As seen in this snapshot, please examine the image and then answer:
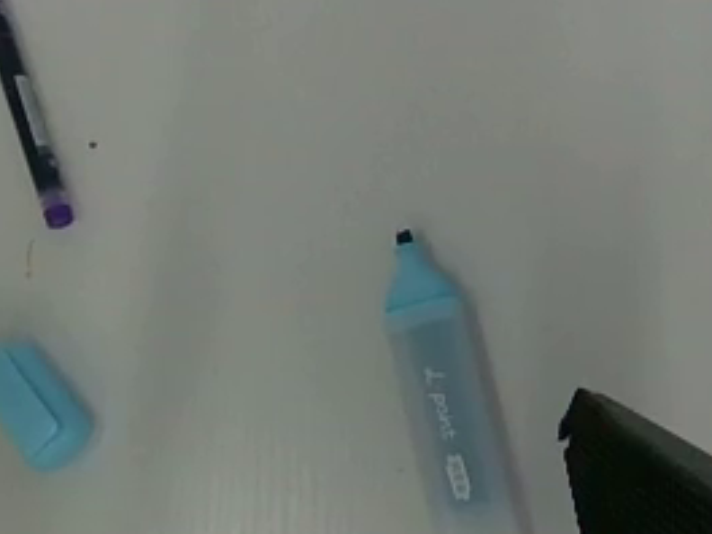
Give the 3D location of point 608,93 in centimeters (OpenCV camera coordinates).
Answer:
(7.6, -5.3, 32.9)

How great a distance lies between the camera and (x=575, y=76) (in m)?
0.333

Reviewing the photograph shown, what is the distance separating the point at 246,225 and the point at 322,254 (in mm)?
28

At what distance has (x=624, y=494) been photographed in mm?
129

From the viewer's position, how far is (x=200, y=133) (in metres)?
0.355

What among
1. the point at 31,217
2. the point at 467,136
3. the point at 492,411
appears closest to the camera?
the point at 492,411

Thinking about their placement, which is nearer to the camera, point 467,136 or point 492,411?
point 492,411

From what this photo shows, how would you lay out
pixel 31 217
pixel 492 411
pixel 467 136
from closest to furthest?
pixel 492 411
pixel 467 136
pixel 31 217

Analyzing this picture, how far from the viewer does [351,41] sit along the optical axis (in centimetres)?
35.1

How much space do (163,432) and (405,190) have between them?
109mm

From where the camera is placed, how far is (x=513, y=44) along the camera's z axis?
1.111ft

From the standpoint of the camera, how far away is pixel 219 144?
0.352 m

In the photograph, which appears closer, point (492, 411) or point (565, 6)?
point (492, 411)

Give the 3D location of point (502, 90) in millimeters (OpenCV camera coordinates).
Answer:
(46, -55, 336)

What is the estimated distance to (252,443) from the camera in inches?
12.88

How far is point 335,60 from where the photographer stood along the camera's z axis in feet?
1.149

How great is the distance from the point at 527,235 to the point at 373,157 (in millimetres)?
55

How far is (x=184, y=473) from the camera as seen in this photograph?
329 millimetres

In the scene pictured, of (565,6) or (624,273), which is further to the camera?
(565,6)

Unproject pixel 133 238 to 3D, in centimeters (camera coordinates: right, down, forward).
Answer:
(-7.5, -1.0, 35.1)

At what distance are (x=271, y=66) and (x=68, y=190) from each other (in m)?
0.082

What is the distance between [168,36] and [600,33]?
5.70 inches

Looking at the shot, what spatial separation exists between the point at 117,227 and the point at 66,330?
3.9 cm
